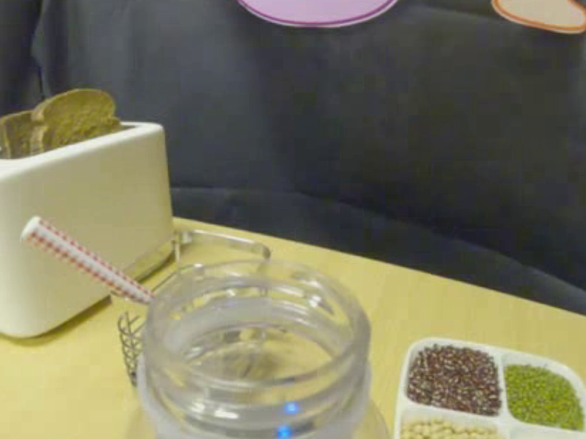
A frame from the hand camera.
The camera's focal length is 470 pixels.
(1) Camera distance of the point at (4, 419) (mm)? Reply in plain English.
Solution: The camera is separated from the point at (4, 419) by 254 millimeters.
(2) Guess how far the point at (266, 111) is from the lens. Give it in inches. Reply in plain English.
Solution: Along the camera's viewing axis, the point at (266, 111) is 26.5 inches out.
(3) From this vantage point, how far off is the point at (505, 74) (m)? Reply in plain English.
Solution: The range from the camera to the point at (505, 74) is 0.498 meters.
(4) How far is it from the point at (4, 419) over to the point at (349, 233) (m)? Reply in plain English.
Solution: The straight-line distance between the point at (4, 419) and the point at (349, 233) is 0.526 meters.
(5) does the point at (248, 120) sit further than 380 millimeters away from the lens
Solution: yep
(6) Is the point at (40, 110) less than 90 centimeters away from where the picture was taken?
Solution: yep
